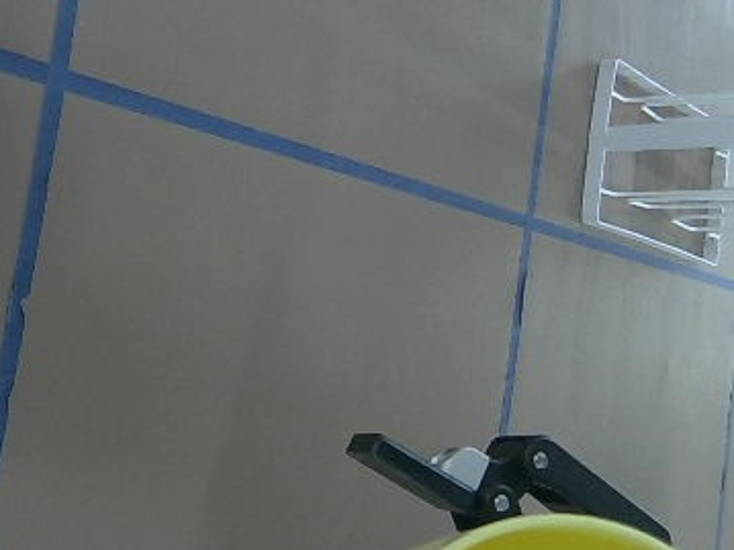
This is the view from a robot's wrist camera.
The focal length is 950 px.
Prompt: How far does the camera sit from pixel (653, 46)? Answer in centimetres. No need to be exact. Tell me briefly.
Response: Pixel (653, 46) sits about 83cm away.

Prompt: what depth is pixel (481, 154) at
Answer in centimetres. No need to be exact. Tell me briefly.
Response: Roughly 66cm.

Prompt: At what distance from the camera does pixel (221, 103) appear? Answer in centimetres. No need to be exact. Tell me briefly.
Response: Looks like 49cm.

